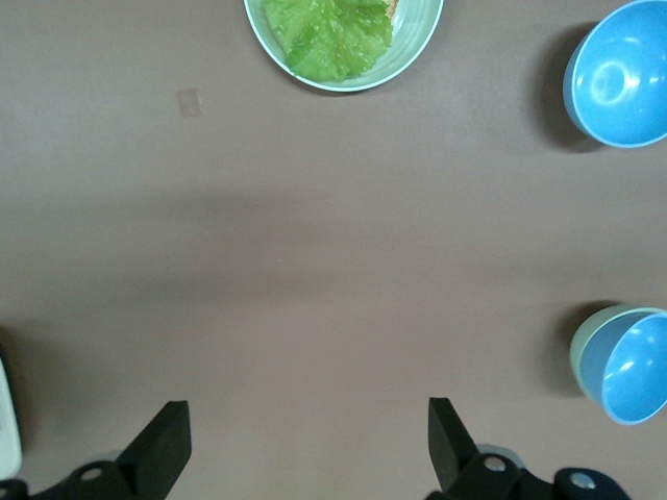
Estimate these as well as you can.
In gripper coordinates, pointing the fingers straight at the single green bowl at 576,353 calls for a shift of 30 cm to the right and 9 cm down.
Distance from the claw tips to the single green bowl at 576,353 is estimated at 44 cm.
